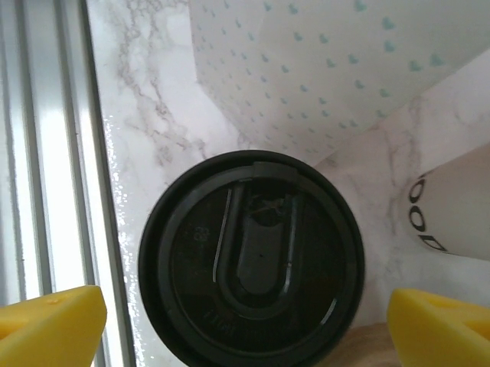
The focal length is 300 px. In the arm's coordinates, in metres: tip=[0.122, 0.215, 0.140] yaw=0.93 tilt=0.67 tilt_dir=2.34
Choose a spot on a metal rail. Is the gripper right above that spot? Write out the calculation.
Metal rail: at (46, 153)
Going straight down, the gripper lands at: (242, 295)
Error right in the picture: about -0.135 m
Error up in the picture: about 0.085 m
Picture right, in the arm's axes = (cos(yaw), sin(yaw)) = (cos(0.93), sin(0.93)) = (0.598, 0.802)
Picture up, in the arm's axes = (-sin(yaw), cos(yaw)) = (-0.802, 0.598)
Move = error right * picture right + error up * picture up = -0.135 * (0.598, 0.802) + 0.085 * (-0.802, 0.598) = (-0.149, -0.057) m
Target = tip + move = (0.122, 0.215) + (-0.149, -0.057) = (-0.027, 0.158) m
Length of the move = sqrt((-0.149)^2 + (-0.057)^2) = 0.160 m
Lined up (within 0.02 m)? 0.160 >= 0.02, so no
